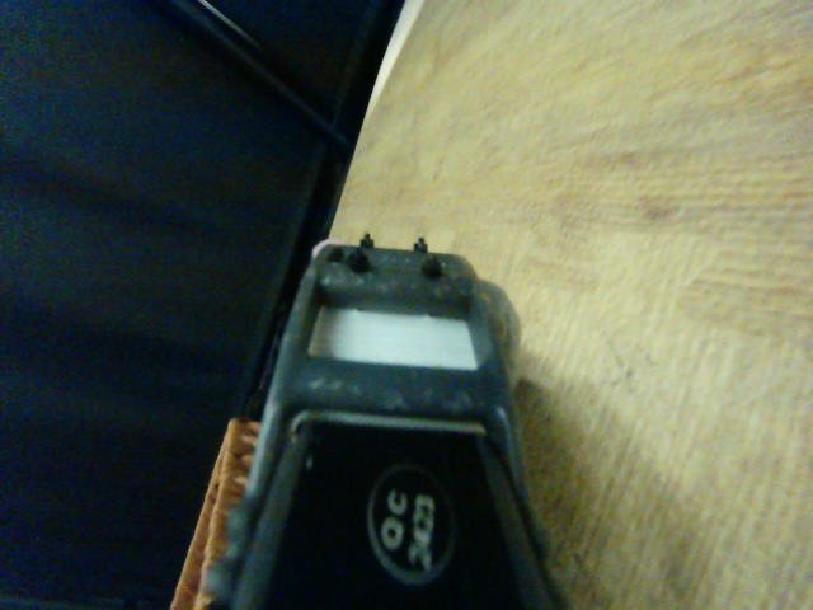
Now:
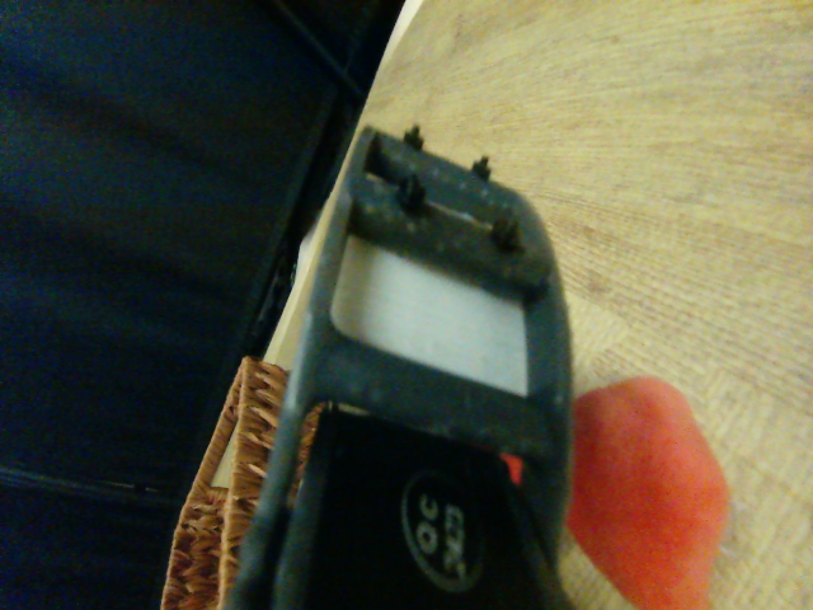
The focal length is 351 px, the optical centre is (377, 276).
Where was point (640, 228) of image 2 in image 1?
[696, 126]
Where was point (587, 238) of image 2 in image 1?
[629, 164]
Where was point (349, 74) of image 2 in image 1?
[337, 128]
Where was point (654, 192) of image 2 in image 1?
[701, 84]
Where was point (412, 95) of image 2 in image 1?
[399, 124]
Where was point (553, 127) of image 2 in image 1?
[553, 81]
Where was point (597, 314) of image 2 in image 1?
[669, 243]
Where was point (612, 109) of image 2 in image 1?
[620, 35]
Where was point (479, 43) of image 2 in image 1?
[460, 53]
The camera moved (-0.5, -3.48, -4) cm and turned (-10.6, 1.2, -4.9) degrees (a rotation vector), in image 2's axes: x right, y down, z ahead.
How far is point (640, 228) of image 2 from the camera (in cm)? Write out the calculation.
In image 1: (696, 126)
Lens distortion: too large to triangulate
Depth ≈ 13.1 cm
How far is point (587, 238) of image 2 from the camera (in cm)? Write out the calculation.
In image 1: (629, 164)
Lens distortion: small
Corrected for the turn = (629, 164) rotated by (10.6, -1.2, 4.9) degrees = (648, 113)
Parallax in y = 113 - 238 = -125 px
Pixels from centre = 113 - 276 = -163 px
Depth = (focal length · move down - pixels from centre · move ahead) / parallax = (351 · (-3.48) - (-163) · (-4)) / (-125) = (-1221.48 - 652) / (-125) = -1873.48 / (-125) = 15.0 cm
